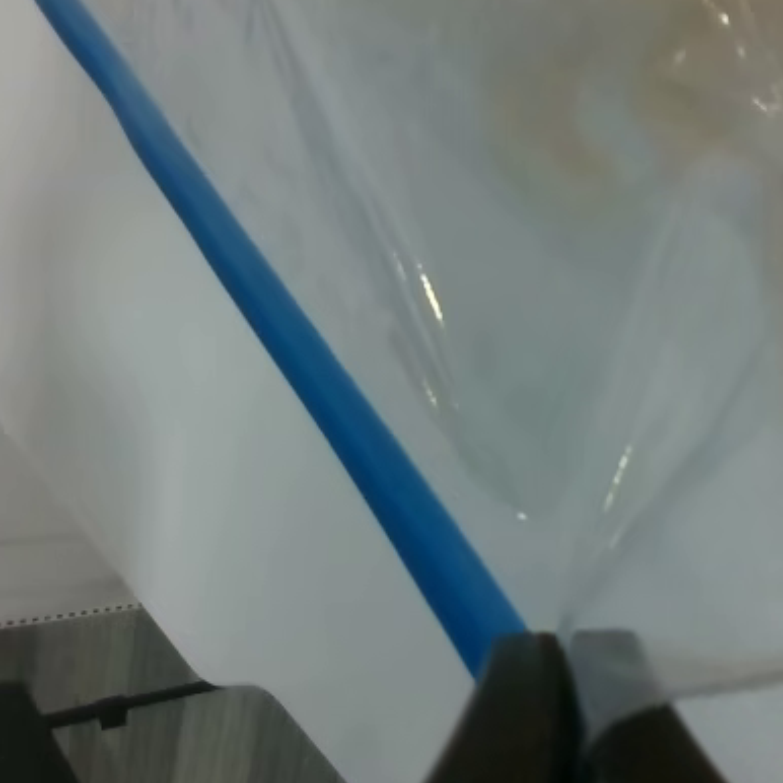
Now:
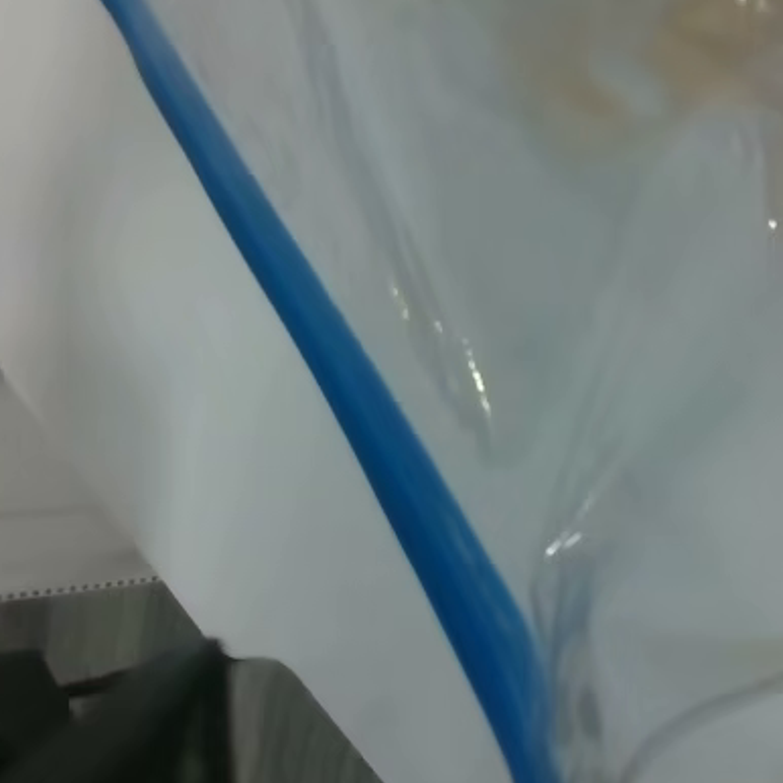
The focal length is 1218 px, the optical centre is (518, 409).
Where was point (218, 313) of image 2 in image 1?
[197, 339]
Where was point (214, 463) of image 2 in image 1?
[195, 489]
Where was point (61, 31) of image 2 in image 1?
[38, 61]
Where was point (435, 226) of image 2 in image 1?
[409, 250]
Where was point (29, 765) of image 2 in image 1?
on the gripper
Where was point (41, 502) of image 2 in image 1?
[27, 529]
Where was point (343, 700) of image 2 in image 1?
[327, 725]
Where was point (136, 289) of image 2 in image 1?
[116, 316]
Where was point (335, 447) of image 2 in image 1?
[315, 471]
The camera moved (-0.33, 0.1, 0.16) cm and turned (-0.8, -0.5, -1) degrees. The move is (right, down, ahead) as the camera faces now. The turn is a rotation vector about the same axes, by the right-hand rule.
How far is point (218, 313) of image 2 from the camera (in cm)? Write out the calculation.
Same point in image 1: (197, 339)
Lens distortion: small
Without the rotation = (197, 339) rotated by (0.8, 0.5, 1) degrees = (209, 317)
Disparity in x = 209 − 218 = -9 px, too small to triangulate
Depth ≈ 41.8 cm
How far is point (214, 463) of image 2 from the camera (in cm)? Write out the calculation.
Same point in image 1: (195, 489)
Lens distortion: small
Without the rotation = (195, 489) rotated by (0.8, 0.5, 1) degrees = (205, 466)
Disparity in x = 205 − 214 = -9 px, too small to triangulate
Depth ≈ 42.1 cm
